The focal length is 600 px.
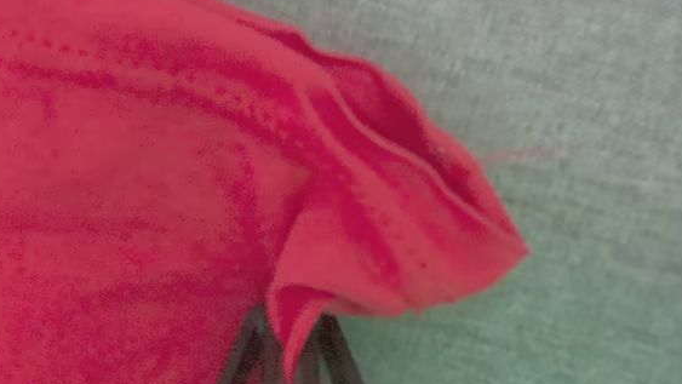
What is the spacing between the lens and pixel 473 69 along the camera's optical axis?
0.363ft

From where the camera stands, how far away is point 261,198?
10.4cm

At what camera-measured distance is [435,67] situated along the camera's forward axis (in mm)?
110

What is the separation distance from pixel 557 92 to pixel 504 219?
0.084 ft

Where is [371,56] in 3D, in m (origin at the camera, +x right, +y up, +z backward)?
(0.005, 0.024, -0.108)

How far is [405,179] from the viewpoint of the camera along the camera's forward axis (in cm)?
10.2

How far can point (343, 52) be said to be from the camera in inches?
4.24

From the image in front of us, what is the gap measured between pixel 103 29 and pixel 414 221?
2.42 inches

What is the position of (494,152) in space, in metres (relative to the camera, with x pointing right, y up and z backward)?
(0.027, 0.007, -0.110)

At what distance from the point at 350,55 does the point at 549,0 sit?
39mm

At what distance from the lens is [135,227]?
4.05 inches

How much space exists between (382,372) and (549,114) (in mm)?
54

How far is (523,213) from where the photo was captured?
0.109 meters

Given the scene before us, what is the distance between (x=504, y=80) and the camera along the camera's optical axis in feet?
0.364

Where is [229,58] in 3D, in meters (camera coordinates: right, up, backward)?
(-0.019, 0.022, -0.099)

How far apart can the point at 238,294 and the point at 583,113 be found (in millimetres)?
69

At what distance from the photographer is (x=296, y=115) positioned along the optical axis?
10.3 cm

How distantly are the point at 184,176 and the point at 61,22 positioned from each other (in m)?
0.034
